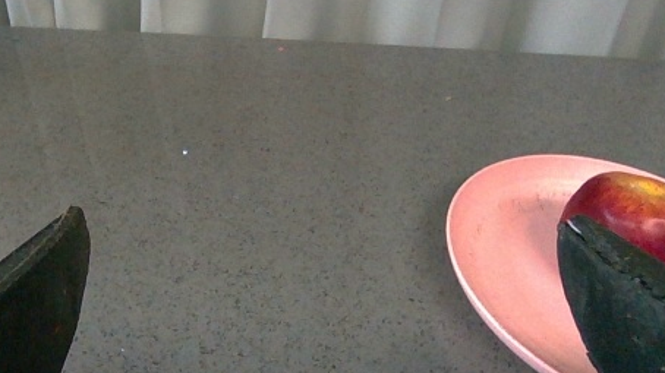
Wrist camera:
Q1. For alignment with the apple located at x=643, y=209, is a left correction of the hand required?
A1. no

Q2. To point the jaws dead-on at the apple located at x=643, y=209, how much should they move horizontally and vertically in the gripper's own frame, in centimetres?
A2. Move the gripper 22.5cm to the right and 16.2cm down.

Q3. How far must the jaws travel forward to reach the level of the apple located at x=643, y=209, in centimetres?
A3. The apple located at x=643, y=209: 19.9cm.

